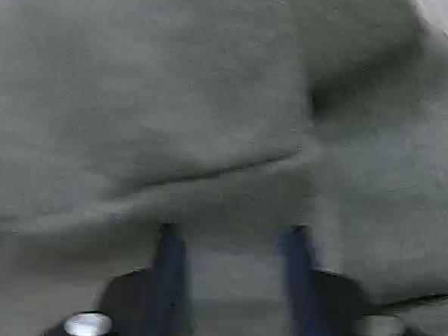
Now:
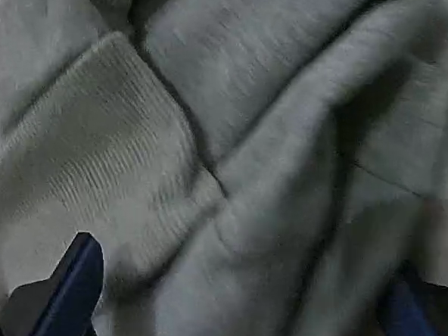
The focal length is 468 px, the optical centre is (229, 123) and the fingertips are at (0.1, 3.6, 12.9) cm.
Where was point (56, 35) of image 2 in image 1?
[258, 122]
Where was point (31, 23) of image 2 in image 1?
[223, 84]
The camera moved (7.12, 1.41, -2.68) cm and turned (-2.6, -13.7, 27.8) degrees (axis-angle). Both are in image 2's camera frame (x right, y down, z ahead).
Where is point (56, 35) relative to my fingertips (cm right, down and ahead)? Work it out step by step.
Same point in image 1: (258, 122)
Lens distortion: noticeable, but triangulation still works here
Corrected for the turn = (258, 122) rotated by (2.6, 13.7, -27.8) degrees = (361, 59)
Shift in x = 361 - 56 = 305 px
Pixels from centre = 361 - 229 = 132 px
Depth = (focal length × move right - pixels from centre × move ahead) / shift = (468 × 7.12 - 132 × (-2.68)) / 305 = (3332.16 - (-353.76)) / 305 = 3685.92 / 305 = 12.1 cm
Right of the camera ≈ -4.8 cm
Down from the camera ≈ -2.4 cm
From the fingertips = (right, down, depth) - fingertips = (-4.8, -2.4, 12.1) - (0.1, 3.6, 12.9) = (-4.9, -6.0, -0.8) cm
Between the fingers? no
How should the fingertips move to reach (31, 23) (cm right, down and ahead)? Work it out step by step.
Same point in image 1: (223, 84)
Lens distortion: noticeable, but triangulation still works here
Corrected for the turn = (223, 84) rotated by (2.6, 13.7, -27.8) degrees = (309, 43)
Shift in x = 309 - 31 = 278 px
Pixels from centre = 309 - 229 = 80 px
Depth = (focal length × move right - pixels from centre × move ahead) / shift = (468 × 7.12 - 80 × (-2.68)) / 278 = (3332.16 - (-214.4)) / 278 = 3546.56 / 278 = 12.8 cm
Right of the camera ≈ -5.8 cm
Down from the camera ≈ -3.0 cm
From the fingertips = (right, down, depth) - fingertips = (-5.8, -3.0, 12.8) - (0.1, 3.6, 12.9) = (-5.9, -6.6, -0.1) cm
Between the fingers? no
